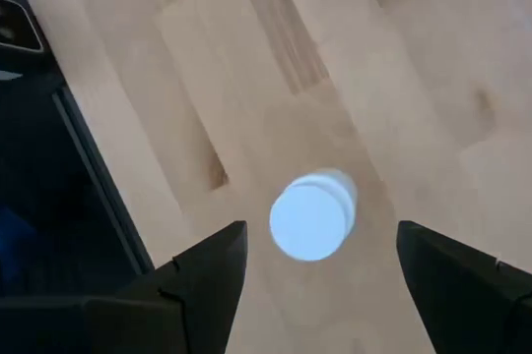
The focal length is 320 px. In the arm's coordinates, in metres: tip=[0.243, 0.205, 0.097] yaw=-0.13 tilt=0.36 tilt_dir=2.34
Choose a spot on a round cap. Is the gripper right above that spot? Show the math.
Round cap: at (306, 217)
Going straight down, the gripper lands at: (334, 211)
Gap right in the image: about -0.012 m
Gap up in the image: about -0.004 m
Image right, in the arm's axes = (cos(yaw), sin(yaw)) = (cos(-0.13), sin(-0.13)) = (0.992, -0.130)
Image up, in the arm's axes = (-sin(yaw), cos(yaw)) = (0.130, 0.992)
Move = gap right * image right + gap up * image up = -0.012 * (0.992, -0.130) + (-0.004) * (0.130, 0.992) = (-0.012, -0.002) m
Goal = tip + move = (0.243, 0.205) + (-0.012, -0.002) = (0.231, 0.203) m
Distance to move = sqrt((-0.012)^2 + (-0.002)^2) = 0.012 m
Lined up (within 0.02 m)? 0.012 < 0.02, so yes
